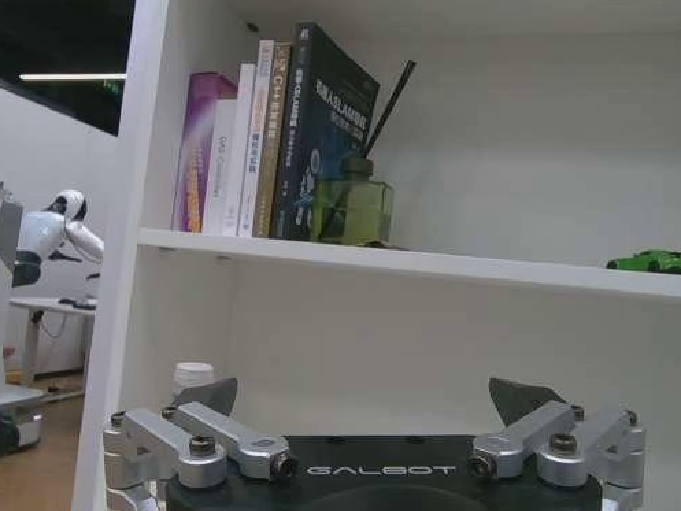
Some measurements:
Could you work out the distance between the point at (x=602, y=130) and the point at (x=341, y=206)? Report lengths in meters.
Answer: 0.353 m
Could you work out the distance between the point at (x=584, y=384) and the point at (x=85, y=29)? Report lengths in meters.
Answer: 7.420 m
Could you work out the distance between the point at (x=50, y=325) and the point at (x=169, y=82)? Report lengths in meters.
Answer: 4.062 m
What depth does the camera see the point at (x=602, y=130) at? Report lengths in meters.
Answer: 0.699 m
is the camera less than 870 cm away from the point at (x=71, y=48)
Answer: Yes
